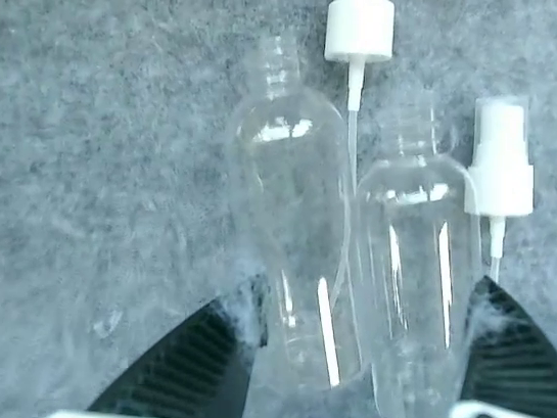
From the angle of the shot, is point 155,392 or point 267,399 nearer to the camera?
point 155,392

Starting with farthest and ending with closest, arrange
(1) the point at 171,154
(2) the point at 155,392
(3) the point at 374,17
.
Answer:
(1) the point at 171,154, (3) the point at 374,17, (2) the point at 155,392

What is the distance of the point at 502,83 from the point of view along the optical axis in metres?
0.17

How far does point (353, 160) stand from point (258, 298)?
8.1 centimetres

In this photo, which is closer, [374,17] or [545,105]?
[374,17]

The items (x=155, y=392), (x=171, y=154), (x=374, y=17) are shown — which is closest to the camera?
(x=155, y=392)

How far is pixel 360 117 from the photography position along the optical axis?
6.83 inches

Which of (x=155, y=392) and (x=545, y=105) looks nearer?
(x=155, y=392)

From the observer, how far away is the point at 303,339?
189 millimetres

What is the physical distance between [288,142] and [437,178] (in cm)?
6.0

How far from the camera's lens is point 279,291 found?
0.18m

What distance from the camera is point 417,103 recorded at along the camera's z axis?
17.4 cm

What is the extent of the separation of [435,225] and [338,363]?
0.07m

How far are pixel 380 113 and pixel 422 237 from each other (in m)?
0.05

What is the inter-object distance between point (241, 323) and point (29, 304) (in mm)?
111

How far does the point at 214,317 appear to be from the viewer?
0.11m

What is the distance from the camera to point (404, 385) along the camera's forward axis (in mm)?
197

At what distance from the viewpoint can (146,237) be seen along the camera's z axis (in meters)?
0.18

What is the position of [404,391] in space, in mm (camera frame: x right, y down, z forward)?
(54, 79, 197)

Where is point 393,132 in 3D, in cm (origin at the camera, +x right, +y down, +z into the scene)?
(4.4, -2.9, 17.5)

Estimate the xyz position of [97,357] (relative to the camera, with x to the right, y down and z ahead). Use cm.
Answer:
(-7.2, 5.9, 18.5)

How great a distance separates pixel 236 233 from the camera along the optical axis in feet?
0.59

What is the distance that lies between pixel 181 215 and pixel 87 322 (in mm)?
57
